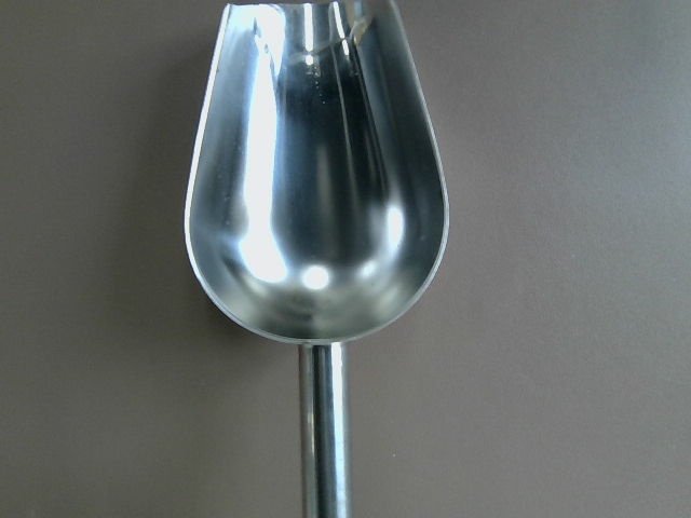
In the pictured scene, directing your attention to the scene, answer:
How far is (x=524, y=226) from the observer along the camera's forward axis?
0.227 meters

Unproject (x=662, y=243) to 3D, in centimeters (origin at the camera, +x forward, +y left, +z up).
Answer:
(22.6, -14.3, 0.6)

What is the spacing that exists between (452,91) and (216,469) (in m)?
0.205

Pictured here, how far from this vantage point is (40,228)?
0.230 meters

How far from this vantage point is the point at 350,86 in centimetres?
22.0

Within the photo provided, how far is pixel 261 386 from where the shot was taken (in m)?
0.231

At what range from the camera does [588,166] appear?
22.5cm

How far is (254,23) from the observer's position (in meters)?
0.212

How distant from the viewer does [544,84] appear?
22.4 centimetres

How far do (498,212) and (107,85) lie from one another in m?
0.187

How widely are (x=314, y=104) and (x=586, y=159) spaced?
0.125m

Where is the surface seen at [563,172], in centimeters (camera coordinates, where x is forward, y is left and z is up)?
(22.6, -9.8, 3.9)

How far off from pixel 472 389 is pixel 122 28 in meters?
0.229

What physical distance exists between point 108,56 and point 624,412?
11.29 inches

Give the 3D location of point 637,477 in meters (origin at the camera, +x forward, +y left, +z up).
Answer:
(0.229, -0.134, -0.102)

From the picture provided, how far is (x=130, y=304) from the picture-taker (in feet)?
0.756

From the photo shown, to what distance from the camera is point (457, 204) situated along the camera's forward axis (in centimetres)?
22.7

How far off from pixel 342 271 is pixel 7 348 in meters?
0.162
